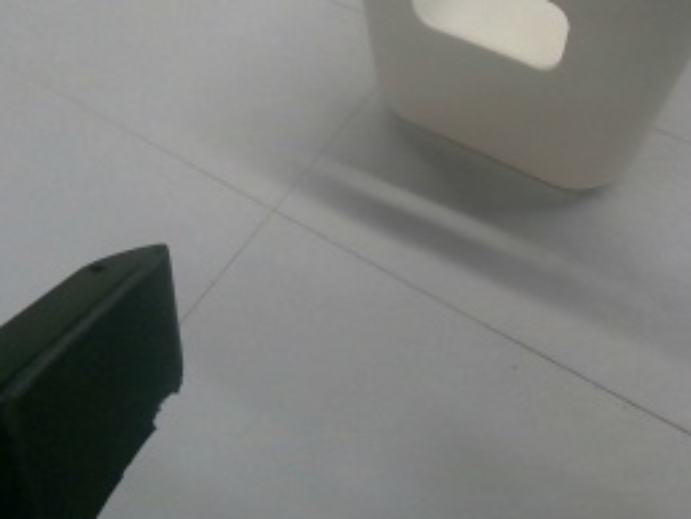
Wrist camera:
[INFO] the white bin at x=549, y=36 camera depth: 21.1 cm
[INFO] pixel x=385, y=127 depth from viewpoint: 20.4 cm
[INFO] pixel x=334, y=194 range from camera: 19.4 cm
